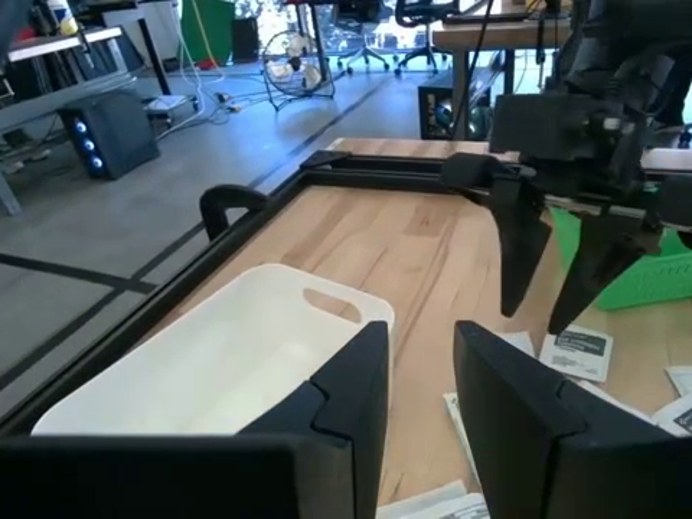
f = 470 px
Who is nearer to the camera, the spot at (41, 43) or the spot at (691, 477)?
The spot at (691, 477)
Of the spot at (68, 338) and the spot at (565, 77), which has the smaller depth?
The spot at (565, 77)
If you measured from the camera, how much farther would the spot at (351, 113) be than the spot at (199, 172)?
About 2.2 ft
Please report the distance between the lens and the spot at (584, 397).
About 0.2 ft
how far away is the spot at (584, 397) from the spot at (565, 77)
About 0.8 ft
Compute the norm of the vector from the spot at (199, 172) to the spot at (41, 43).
About 4.5 ft
